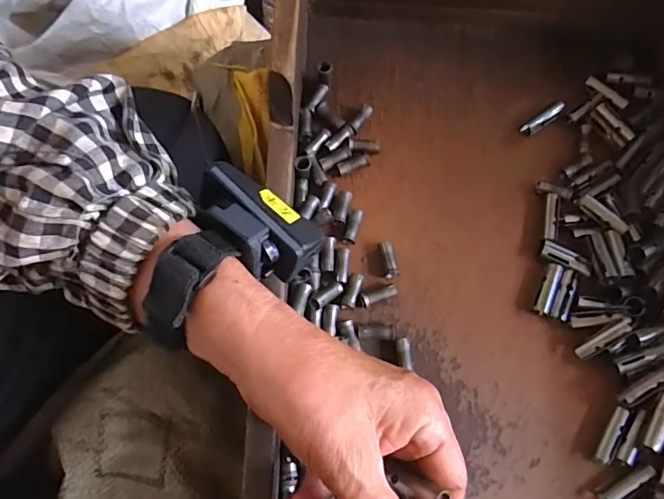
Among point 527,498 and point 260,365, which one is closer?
point 260,365

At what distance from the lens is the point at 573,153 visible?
37.5 centimetres

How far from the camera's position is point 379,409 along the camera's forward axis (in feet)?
0.69

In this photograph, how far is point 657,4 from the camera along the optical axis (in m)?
0.38

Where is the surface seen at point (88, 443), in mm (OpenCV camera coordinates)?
(-152, 121, 307)

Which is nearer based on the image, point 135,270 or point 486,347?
point 135,270

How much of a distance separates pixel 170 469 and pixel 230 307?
0.15 metres

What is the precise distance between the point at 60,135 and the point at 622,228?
0.35 metres

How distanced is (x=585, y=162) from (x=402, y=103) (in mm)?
146

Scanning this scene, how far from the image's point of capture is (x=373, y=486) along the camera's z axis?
199mm

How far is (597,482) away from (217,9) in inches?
24.75

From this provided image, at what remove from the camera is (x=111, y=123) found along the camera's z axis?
0.27 metres

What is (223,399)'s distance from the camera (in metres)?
0.33

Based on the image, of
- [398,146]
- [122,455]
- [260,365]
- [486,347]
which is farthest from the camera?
[398,146]

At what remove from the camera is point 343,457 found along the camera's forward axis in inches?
7.69

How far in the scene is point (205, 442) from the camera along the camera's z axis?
31.4 cm

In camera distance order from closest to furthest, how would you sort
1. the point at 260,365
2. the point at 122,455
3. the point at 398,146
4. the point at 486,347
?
the point at 260,365, the point at 122,455, the point at 486,347, the point at 398,146

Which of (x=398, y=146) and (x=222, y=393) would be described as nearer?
(x=222, y=393)

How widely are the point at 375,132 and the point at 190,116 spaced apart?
14.0 centimetres

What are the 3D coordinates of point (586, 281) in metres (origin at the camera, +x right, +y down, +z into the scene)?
(0.177, 0.022, 0.342)

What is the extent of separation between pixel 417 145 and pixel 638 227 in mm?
168

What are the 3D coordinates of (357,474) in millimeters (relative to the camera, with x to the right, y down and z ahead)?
(10, 90, 196)

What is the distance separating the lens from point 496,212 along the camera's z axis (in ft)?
1.21
